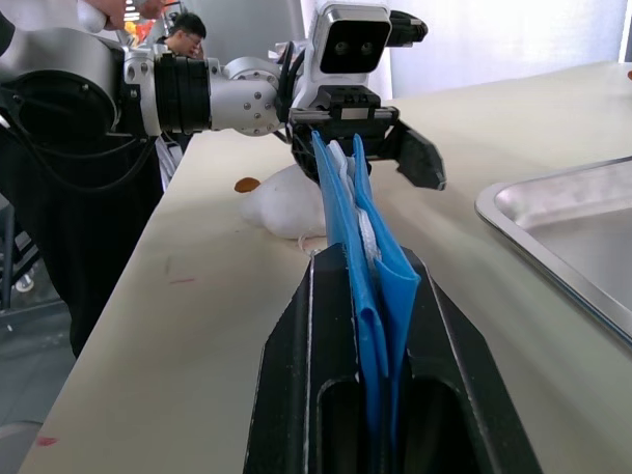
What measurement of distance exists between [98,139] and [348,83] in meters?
0.18

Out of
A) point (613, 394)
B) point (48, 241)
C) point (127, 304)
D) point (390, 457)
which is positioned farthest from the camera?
point (48, 241)

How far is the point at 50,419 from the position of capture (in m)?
0.18

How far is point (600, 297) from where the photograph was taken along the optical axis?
0.597ft

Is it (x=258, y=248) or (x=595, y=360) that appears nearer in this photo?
(x=595, y=360)

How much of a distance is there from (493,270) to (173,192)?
12.86 inches

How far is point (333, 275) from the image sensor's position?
0.254 feet

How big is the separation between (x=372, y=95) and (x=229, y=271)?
5.84 inches

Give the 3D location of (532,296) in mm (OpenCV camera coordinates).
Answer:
(111, 30, 209)

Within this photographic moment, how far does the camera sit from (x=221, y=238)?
317 millimetres

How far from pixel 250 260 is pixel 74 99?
156mm

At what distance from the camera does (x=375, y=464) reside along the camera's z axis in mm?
64

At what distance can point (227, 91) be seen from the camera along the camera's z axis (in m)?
0.31

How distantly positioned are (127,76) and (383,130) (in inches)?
7.37

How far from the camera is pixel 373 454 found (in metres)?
0.06

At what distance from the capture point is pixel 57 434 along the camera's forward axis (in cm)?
17.1

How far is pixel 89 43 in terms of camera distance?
10.76 inches

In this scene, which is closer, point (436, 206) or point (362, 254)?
point (362, 254)

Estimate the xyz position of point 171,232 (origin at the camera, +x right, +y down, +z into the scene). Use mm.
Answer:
(-117, -4, 331)

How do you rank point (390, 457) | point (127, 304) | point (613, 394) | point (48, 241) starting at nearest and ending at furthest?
point (390, 457), point (613, 394), point (127, 304), point (48, 241)

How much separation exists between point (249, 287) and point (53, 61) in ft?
0.62

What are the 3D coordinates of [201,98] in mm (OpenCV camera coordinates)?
(-87, -106, 310)
